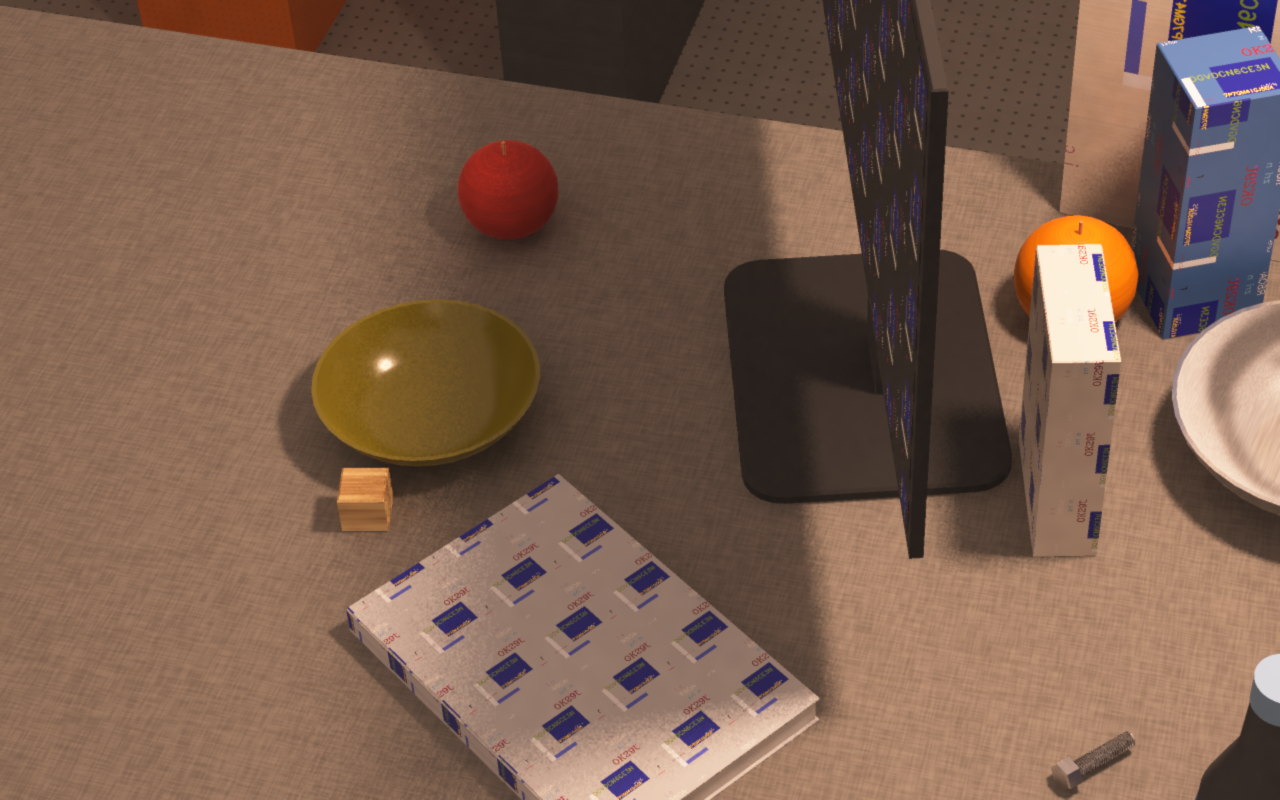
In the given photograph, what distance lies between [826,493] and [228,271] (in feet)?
1.522

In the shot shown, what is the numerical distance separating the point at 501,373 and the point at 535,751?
0.314 metres

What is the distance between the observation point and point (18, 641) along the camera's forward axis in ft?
5.040

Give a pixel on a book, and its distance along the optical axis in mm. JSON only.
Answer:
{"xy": [580, 659], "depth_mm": 1481}

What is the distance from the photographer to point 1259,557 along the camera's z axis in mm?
1540

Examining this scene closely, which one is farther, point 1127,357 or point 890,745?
point 1127,357

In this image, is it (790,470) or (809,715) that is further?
(790,470)

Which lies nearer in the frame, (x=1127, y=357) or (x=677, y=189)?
(x=1127, y=357)

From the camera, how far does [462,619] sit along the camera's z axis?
150.6cm

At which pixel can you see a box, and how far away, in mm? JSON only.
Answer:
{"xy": [1068, 399], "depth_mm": 1451}

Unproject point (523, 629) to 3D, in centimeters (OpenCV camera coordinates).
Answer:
(-6.9, 13.5, 149.9)

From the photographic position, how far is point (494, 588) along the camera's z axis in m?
1.522

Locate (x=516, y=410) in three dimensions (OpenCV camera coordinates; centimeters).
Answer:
(-7.9, 0.7, 162.8)

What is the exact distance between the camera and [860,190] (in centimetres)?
154.7

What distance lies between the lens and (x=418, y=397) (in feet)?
5.454

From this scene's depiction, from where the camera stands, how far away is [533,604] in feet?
4.961

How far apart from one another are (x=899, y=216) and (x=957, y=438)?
0.308 metres

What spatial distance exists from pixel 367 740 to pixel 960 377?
455 millimetres

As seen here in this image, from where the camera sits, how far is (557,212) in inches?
70.55
